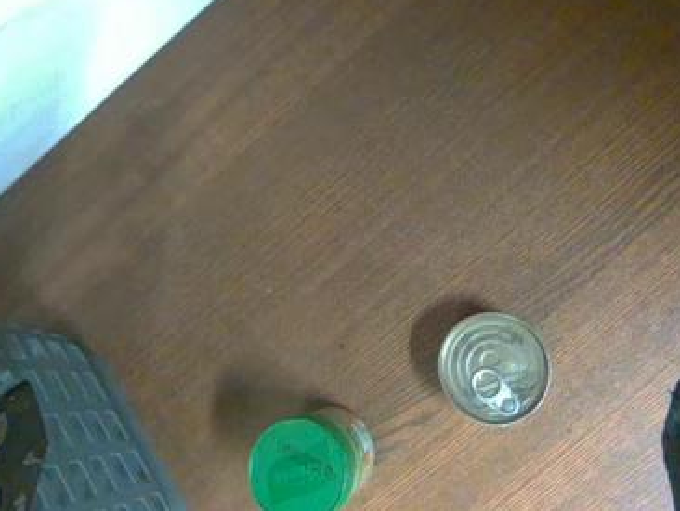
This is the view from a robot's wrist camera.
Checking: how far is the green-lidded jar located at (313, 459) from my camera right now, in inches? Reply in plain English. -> From where the picture was taken, the green-lidded jar located at (313, 459) is about 14.9 in away.
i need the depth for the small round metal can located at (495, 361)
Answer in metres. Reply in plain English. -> The z-distance from the camera to the small round metal can located at (495, 361) is 0.417 m.
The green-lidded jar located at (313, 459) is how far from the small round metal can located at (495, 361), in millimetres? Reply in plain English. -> From the small round metal can located at (495, 361) to the green-lidded jar located at (313, 459) it is 139 mm.
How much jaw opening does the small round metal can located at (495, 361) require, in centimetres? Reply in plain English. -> The true width of the small round metal can located at (495, 361) is 7.4 cm.
